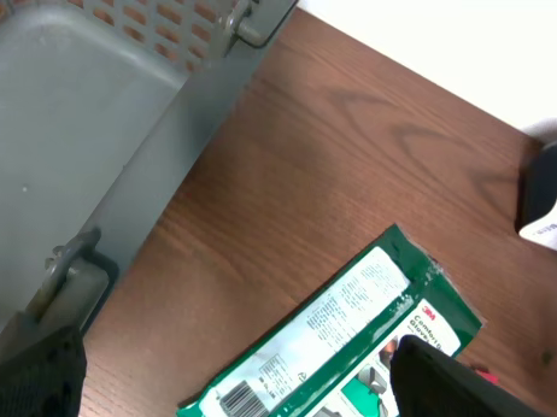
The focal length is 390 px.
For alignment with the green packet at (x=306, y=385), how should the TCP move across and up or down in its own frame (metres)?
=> You'd move 0.067m right and 0.222m down.
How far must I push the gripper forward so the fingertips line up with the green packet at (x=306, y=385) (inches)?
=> Roughly 7.1in ahead of the tips.
